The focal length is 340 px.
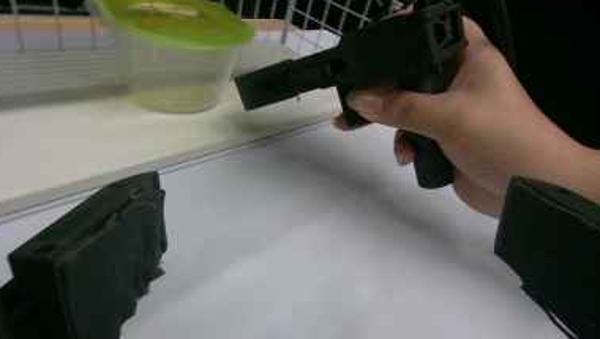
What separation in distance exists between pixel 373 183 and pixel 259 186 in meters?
0.101

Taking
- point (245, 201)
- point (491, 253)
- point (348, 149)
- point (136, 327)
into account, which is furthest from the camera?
point (348, 149)

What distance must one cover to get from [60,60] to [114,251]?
0.275m

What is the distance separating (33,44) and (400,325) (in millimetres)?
333

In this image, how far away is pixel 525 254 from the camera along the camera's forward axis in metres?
0.081

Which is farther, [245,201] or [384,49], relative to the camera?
[245,201]

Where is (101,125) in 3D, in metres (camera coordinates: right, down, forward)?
(-0.131, -0.029, 0.225)

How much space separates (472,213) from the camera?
296mm

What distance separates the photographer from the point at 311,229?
0.227 m

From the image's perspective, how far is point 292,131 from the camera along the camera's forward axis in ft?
1.012

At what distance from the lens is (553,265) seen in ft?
0.242

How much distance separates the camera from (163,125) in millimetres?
245

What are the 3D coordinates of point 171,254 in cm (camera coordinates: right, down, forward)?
(-6.9, 4.5, 18.1)

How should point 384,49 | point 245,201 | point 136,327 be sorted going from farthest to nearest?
point 245,201, point 384,49, point 136,327

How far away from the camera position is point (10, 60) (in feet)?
0.821

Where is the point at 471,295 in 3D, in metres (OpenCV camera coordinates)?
(0.111, 0.082, 0.221)

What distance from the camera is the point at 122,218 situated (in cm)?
6.8

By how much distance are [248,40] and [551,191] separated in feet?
0.728

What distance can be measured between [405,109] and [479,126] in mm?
42

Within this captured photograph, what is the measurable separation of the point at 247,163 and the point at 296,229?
6.9 cm

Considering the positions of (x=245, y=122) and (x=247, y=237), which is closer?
(x=247, y=237)

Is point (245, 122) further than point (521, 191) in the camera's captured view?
Yes

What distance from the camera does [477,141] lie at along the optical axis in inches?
7.80
